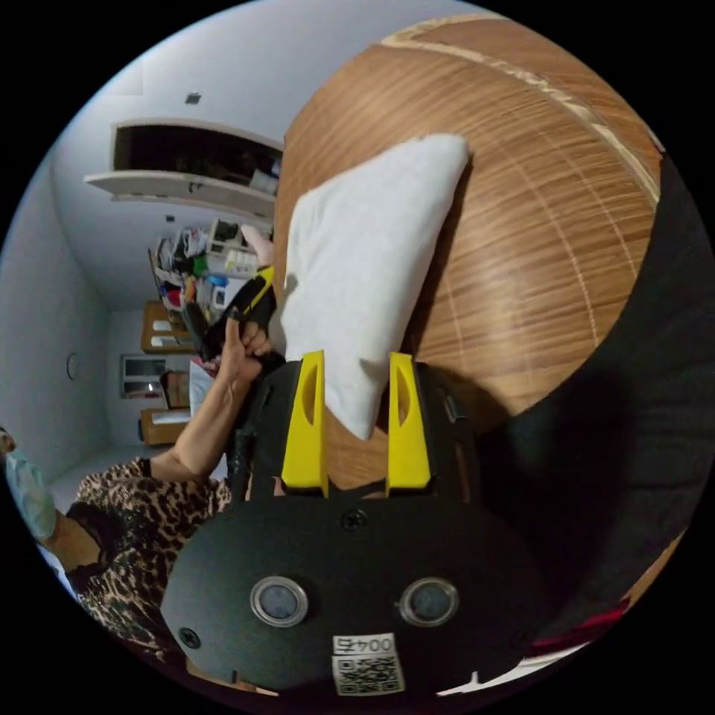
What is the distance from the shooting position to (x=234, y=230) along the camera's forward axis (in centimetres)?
247.5

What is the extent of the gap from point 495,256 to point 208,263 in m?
3.661

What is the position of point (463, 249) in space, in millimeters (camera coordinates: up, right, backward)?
(161, 149, -247)

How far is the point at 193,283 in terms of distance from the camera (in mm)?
2500

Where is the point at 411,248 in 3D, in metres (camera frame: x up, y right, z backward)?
(0.154, 0.071, -0.248)

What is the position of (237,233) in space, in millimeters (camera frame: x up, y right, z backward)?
(1991, -1848, -2496)

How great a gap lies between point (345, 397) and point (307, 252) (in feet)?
1.176

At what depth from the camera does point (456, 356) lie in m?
0.271

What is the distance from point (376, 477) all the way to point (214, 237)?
3596 mm

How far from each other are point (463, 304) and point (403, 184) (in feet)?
0.707

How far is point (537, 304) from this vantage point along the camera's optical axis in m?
0.185

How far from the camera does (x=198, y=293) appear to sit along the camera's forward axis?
2.561 meters

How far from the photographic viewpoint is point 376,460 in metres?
0.395

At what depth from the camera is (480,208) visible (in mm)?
216

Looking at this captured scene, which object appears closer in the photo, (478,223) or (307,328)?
(478,223)

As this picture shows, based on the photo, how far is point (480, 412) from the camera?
247 mm

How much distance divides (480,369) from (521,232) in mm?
189

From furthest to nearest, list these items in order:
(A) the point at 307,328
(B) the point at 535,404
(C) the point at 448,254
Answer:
1. (A) the point at 307,328
2. (C) the point at 448,254
3. (B) the point at 535,404

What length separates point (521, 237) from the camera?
18.5 cm

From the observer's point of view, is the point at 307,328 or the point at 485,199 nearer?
the point at 485,199

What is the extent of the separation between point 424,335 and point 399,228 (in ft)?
0.537

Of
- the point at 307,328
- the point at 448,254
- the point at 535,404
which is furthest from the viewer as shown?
the point at 307,328

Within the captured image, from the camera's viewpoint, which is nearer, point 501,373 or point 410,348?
point 501,373
